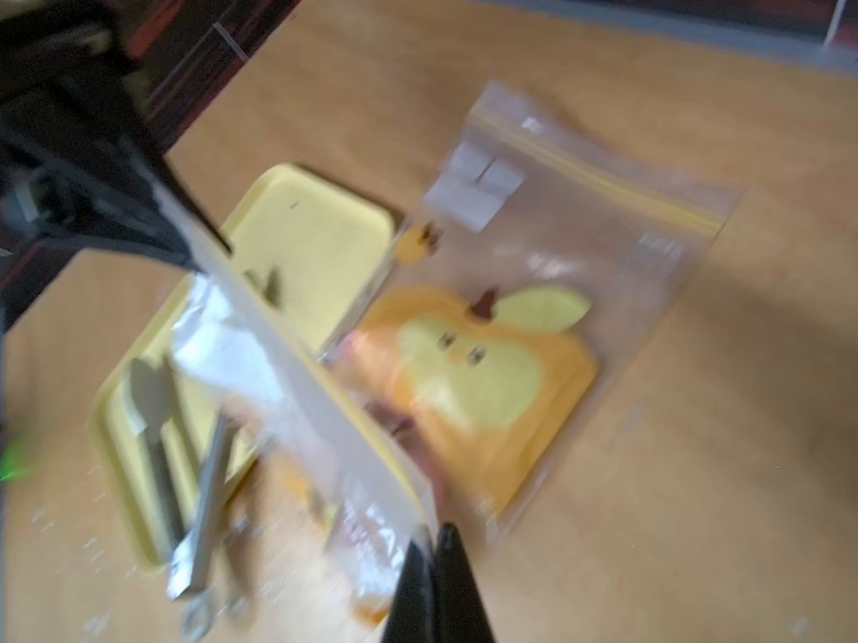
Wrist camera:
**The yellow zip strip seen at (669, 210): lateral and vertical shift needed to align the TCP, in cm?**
14.0 to the right, 2.7 up

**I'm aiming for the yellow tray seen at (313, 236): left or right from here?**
left

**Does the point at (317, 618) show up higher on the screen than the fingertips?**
no

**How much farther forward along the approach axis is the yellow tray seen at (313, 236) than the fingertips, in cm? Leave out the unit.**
30.7

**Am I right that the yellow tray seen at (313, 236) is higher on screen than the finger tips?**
yes

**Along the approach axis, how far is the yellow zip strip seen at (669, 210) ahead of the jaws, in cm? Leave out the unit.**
18.1

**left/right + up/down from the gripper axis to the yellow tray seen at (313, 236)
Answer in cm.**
10.6 to the left, 2.8 down

